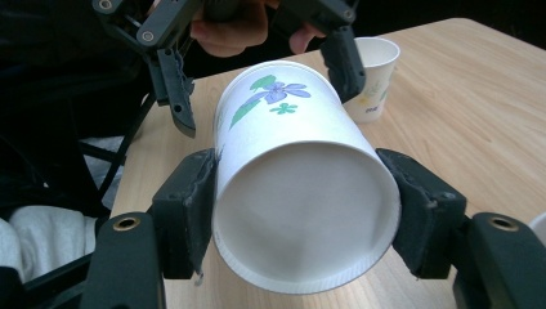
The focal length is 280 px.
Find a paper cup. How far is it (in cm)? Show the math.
Pixel: (305, 215)
Edge pixels: (218, 176), (392, 178)
Size in pixels = √((392 − 218)² + (178 − 176)²) = 174 px
Physical size ≈ 4.6 cm
Depth = focal length × physical size ÷ size in pixels = 280 × 4.6 ÷ 174 = 7.4 cm
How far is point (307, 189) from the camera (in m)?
0.075
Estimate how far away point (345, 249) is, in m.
0.082
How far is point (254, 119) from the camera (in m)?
0.083
